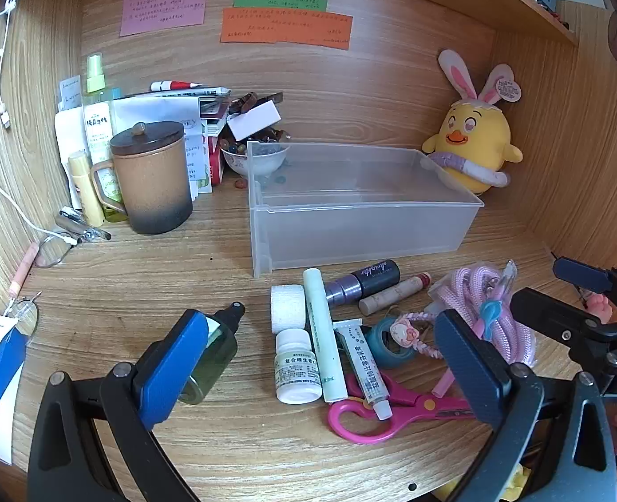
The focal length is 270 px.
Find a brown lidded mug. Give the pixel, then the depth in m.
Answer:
[153, 178], 0.241 m

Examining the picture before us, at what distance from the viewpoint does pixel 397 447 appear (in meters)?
0.142

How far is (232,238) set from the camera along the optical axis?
11.73 inches

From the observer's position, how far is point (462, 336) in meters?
0.080

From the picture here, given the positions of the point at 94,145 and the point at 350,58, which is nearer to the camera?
the point at 94,145

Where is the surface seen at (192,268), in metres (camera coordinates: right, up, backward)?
(-0.116, -0.018, -0.257)

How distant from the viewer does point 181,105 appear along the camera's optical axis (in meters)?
0.255

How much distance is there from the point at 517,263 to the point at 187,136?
478 millimetres

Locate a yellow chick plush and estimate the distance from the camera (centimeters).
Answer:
[472, 147], 36.5 centimeters

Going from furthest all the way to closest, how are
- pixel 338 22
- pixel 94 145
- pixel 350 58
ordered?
pixel 350 58 > pixel 338 22 > pixel 94 145

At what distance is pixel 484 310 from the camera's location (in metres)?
0.179

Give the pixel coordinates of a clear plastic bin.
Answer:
(366, 232)

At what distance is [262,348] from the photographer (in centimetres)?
20.0

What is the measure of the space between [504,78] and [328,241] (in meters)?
0.469

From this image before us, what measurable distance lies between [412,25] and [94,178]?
0.537 metres

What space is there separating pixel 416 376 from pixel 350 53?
0.461 meters

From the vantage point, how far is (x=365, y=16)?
0.317 meters

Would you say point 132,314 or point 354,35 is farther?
point 354,35

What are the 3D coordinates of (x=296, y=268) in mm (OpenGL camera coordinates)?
(-12, -17, -270)

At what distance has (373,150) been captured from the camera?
359mm
